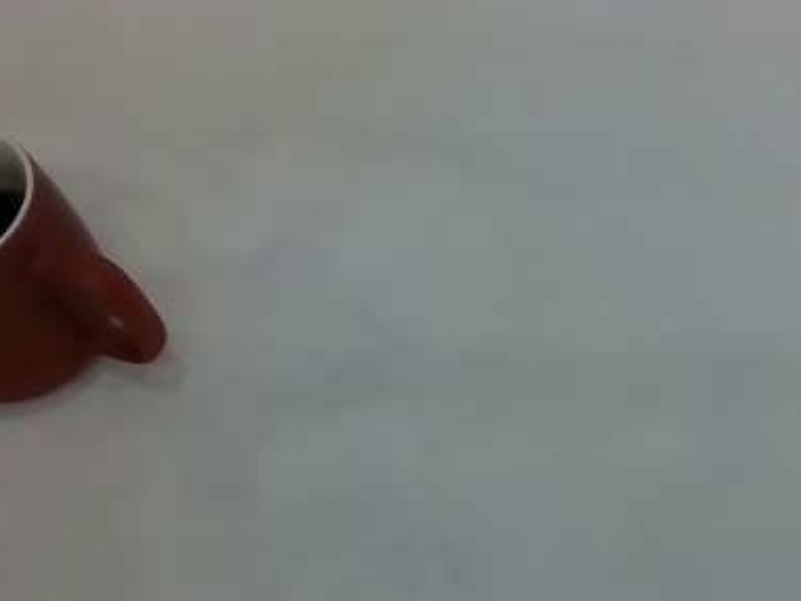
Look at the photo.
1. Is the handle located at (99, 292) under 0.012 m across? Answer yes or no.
no
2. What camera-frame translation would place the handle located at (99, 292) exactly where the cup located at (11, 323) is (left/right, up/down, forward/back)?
left by 0.036 m; down by 0.013 m; forward by 0.002 m
